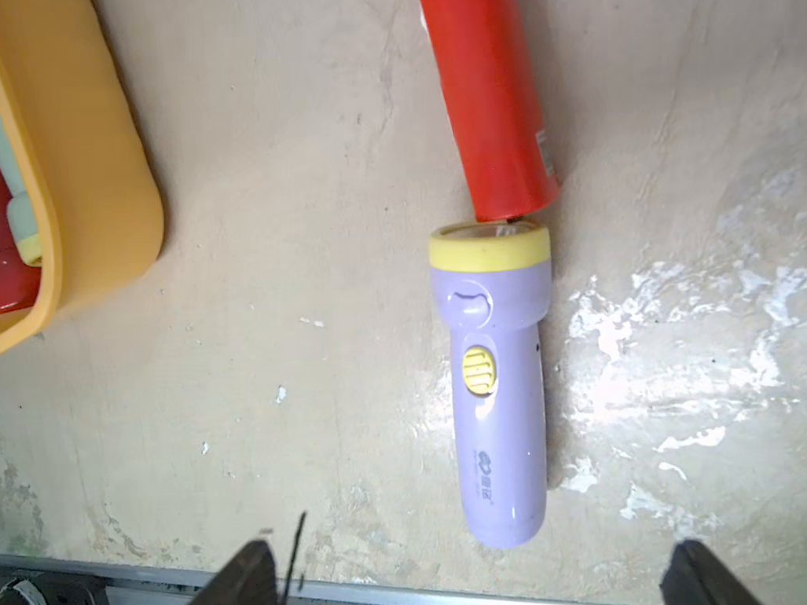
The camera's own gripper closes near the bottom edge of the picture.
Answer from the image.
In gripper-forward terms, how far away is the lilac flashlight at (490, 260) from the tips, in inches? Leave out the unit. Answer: 4.1
